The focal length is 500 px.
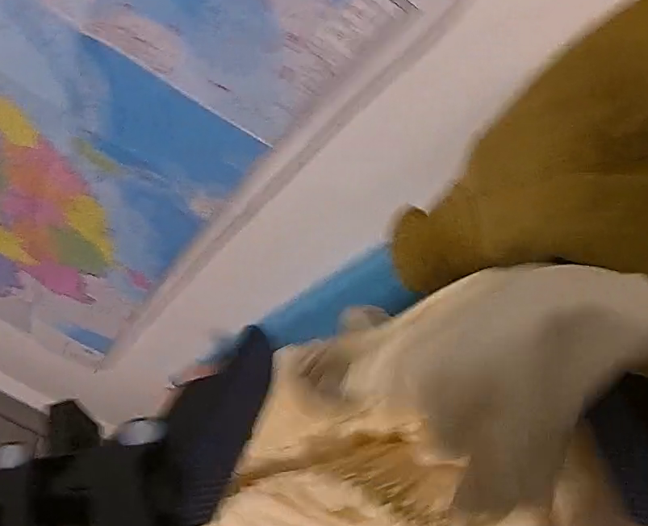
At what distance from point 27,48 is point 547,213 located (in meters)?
0.35

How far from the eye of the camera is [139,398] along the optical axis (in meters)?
1.04

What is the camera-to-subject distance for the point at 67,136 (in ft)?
1.18

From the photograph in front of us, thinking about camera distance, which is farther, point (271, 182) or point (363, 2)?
point (271, 182)

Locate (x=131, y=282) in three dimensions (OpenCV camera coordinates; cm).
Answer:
(-22.5, 2.7, 54.8)

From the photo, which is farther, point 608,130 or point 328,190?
point 328,190

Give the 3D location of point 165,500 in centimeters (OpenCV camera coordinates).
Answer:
(-2.7, 3.8, 7.1)

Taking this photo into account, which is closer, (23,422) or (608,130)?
(608,130)

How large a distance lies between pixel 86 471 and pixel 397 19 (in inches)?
9.34

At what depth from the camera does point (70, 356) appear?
89.9 centimetres

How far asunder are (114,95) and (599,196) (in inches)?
12.14

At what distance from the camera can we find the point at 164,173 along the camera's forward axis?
0.38 metres

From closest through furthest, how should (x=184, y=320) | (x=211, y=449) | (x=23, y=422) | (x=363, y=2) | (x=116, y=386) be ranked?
(x=211, y=449) → (x=363, y=2) → (x=184, y=320) → (x=116, y=386) → (x=23, y=422)

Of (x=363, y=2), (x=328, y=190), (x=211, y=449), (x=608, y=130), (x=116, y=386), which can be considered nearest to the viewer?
(x=211, y=449)

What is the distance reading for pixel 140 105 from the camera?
1.046ft

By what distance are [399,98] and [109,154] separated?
237 millimetres

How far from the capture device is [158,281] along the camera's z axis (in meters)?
0.53

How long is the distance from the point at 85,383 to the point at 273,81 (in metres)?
1.03

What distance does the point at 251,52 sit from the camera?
26.9 cm

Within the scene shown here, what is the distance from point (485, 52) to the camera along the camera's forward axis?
23.6 cm

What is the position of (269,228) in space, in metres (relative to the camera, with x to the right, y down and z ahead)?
(-0.046, -0.028, 0.414)

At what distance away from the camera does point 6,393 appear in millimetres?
1382

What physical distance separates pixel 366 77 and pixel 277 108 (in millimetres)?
64
